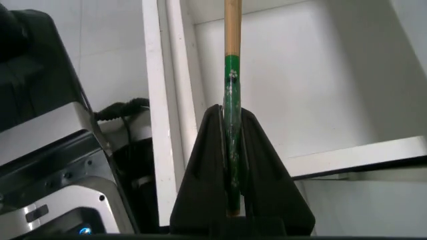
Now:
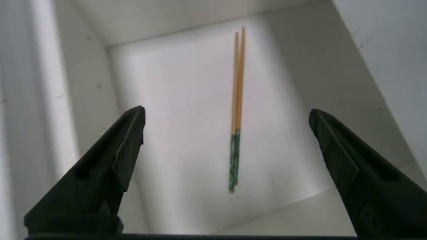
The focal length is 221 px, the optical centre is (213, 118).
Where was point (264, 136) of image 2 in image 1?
[313, 96]
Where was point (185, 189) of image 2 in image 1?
hidden
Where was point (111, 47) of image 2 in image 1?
[197, 25]
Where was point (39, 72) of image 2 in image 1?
[171, 24]
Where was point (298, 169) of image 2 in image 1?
[341, 125]
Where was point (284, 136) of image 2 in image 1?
[331, 98]
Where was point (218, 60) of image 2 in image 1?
[278, 35]
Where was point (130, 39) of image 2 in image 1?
[211, 18]
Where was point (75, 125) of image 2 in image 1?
[187, 58]
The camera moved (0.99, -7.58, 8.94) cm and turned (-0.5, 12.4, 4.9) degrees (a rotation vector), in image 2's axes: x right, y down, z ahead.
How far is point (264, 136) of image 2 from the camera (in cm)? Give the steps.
In image 1: (313, 96)
Lens distortion: small
Corrected for the turn = (313, 96) rotated by (0.5, -12.4, -4.9) degrees = (258, 90)
Parallax in y = 90 - 136 = -46 px
Pixels from centre = 90 - 118 = -28 px
Depth = (focal length * move down - pixels from centre * move ahead) / parallax = (221 * (-7.58) - (-28) * 8.94) / (-46) = (-1675.18 - (-250.32)) / (-46) = -1424.86 / (-46) = 31.0 cm
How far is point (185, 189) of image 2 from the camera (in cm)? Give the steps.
In image 1: hidden, so can't triangulate
Estimated depth ≈ 28.0 cm
